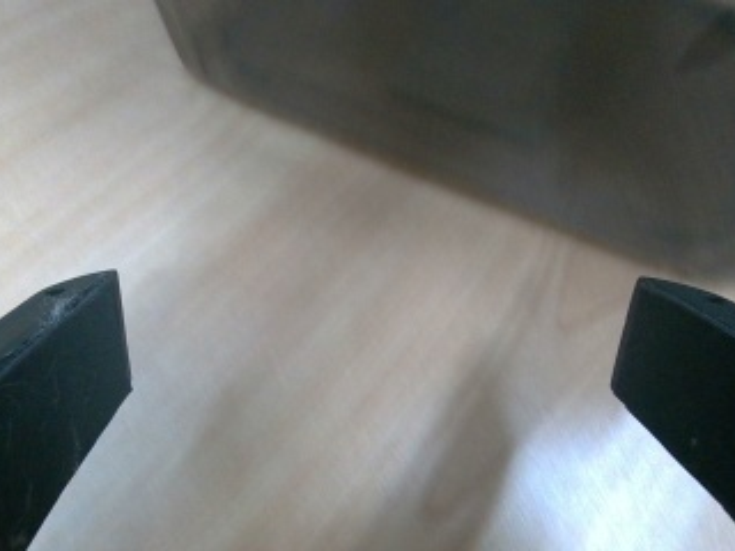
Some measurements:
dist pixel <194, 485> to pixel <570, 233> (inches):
4.9
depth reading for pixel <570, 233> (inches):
6.0
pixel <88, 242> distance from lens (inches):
5.3
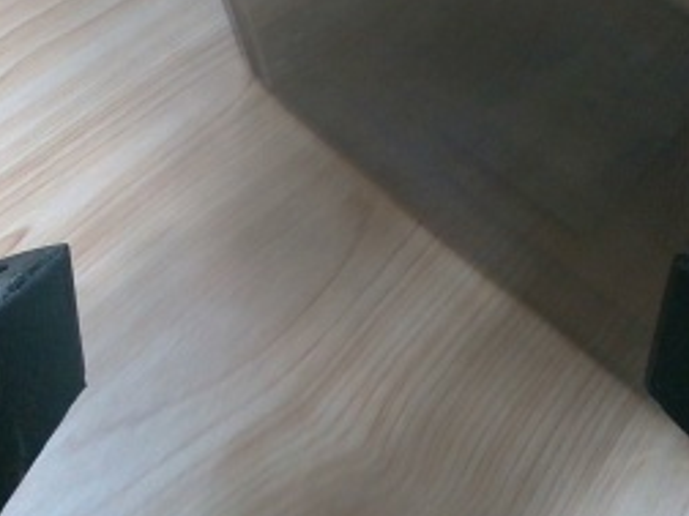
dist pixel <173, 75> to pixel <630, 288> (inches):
5.7
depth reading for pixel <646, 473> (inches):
5.4
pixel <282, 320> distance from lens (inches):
5.9
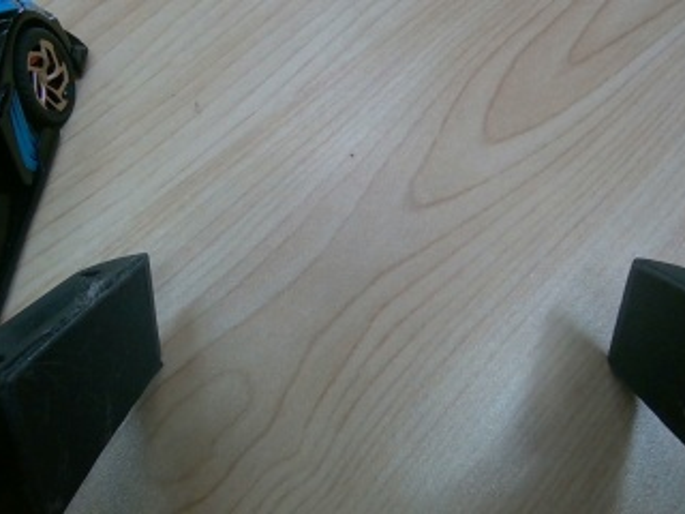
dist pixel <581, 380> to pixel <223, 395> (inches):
2.9
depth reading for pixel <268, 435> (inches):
3.5
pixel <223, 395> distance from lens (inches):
3.7
